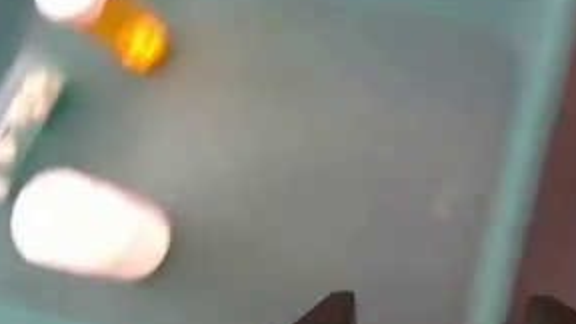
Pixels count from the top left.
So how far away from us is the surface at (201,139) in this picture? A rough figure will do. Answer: about 12 in
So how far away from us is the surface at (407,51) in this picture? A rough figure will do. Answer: about 11 in
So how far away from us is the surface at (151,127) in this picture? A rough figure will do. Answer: about 12 in
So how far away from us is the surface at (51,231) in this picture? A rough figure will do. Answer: about 9 in
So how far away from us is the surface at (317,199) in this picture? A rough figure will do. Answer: about 11 in
